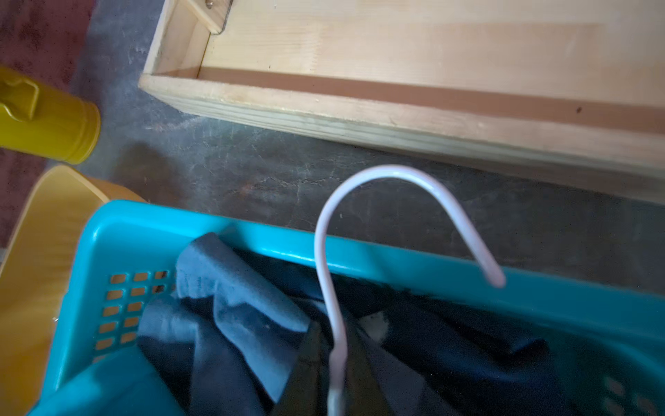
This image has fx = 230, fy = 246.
what is distance of the surface at (574, 28) to the camera
Measure in mm. A rough figure will do. Tell me briefly.
Around 166 millimeters.
From the camera's viewpoint, is the surface at (557, 263) closer in than the navy t-shirt located at (467, 353)?
no
Compute the depth of the surface at (400, 24) in camera coordinates. Measure in mm. A rough figure will do. Answer in a sentence.
Its depth is about 207 millimeters.
Which one is farther, camera-wise: the surface at (374, 143) or the surface at (249, 146)? Answer in a sentence.
My answer is the surface at (249, 146).
Could you estimate how far the surface at (290, 38) is from the camera? Measure in mm. A rough figure will do. Answer in a sentence.
The surface at (290, 38) sits about 243 millimeters away.
How far are the navy t-shirt located at (467, 353) and the surface at (557, 263) from each other? Measure in mm. A rough figure will do. Tell me briefly.
106 millimeters or so.
The surface at (379, 20) — depth? Measure in mm. A rough figure will do. Answer in a sentence.
The camera is 214 millimeters from the surface at (379, 20).
